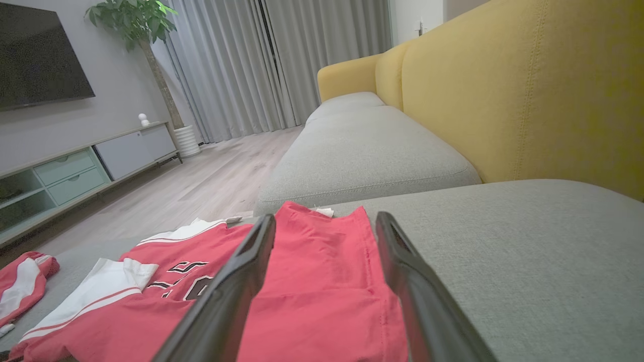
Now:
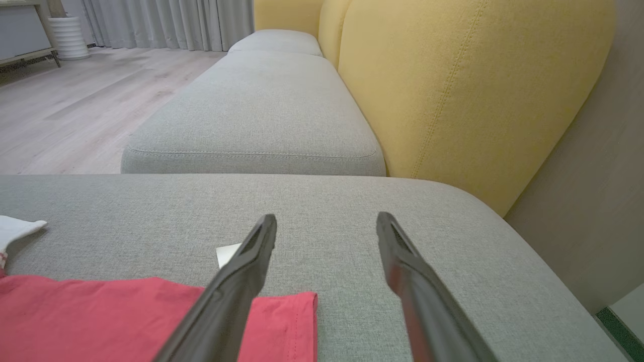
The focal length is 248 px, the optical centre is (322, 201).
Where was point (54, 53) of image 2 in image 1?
[178, 154]
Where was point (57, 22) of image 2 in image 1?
[178, 131]
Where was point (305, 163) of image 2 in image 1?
[401, 187]
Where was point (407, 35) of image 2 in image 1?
[473, 60]
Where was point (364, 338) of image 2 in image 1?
[518, 296]
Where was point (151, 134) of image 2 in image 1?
[274, 187]
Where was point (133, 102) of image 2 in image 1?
[238, 178]
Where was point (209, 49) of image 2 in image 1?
[285, 127]
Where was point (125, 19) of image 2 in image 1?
[222, 120]
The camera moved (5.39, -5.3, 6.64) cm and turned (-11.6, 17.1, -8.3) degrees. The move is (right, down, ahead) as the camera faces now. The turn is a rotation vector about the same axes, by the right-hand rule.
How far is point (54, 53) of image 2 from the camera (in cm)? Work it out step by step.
Match in image 1: (178, 154)
Lens distortion: too large to triangulate
Depth ≈ 201.0 cm
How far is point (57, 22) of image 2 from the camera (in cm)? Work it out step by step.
Match in image 1: (178, 131)
Lens distortion: too large to triangulate
Depth ≈ 203.7 cm
